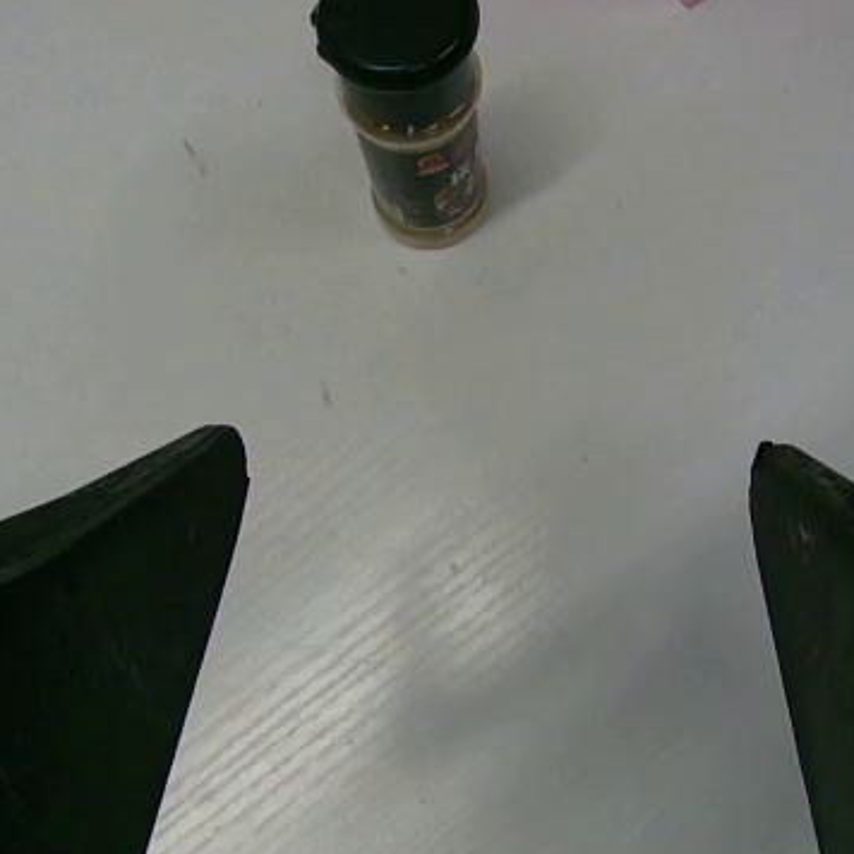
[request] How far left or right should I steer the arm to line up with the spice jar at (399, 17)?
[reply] Roughly 1.1 in to the left for the spice jar at (399, 17).
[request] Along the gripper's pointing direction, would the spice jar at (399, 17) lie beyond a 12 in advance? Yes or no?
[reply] No.
